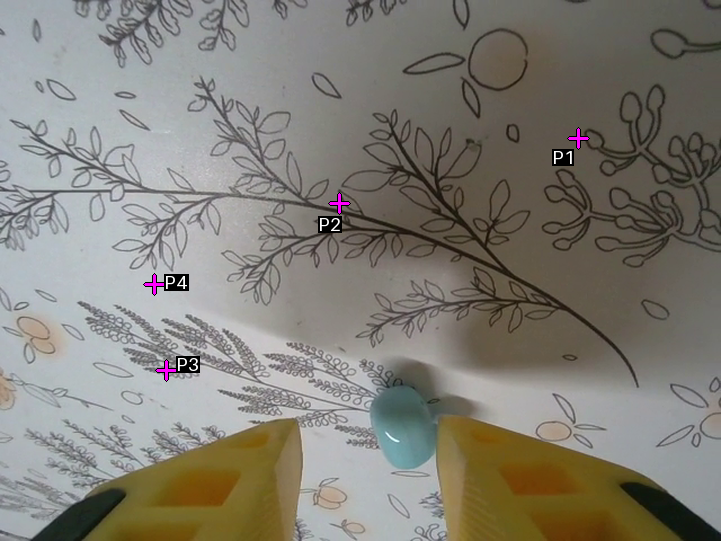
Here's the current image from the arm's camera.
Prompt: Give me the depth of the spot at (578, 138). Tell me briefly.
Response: Close to 7.3 centimetres.

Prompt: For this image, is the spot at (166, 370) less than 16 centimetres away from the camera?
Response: Yes

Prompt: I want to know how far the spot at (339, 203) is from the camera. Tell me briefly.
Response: Roughly 8.5 centimetres.

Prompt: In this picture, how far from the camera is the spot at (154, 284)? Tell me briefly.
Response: The camera is 10.4 centimetres from the spot at (154, 284).

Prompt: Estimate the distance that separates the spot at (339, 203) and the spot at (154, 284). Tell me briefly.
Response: Around 5.1 centimetres, point to point.

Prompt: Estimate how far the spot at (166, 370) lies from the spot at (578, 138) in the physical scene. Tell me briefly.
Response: About 11.3 centimetres.

